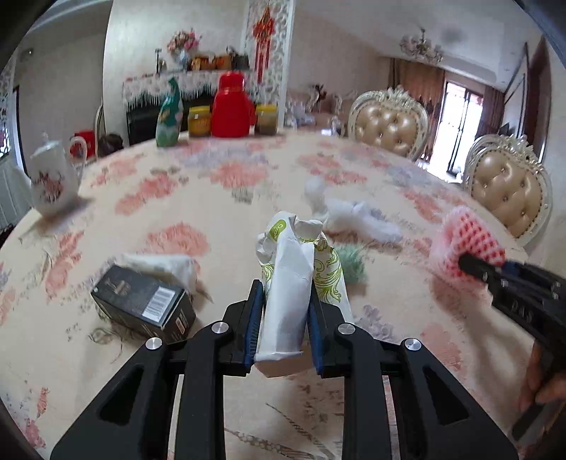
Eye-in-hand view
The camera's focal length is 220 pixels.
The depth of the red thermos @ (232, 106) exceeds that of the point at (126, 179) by 9 inches.
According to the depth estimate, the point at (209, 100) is 79 inches from the camera.
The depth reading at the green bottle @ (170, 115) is 21 inches.
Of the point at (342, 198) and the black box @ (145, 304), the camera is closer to the black box @ (145, 304).
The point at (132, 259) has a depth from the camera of 6 inches.
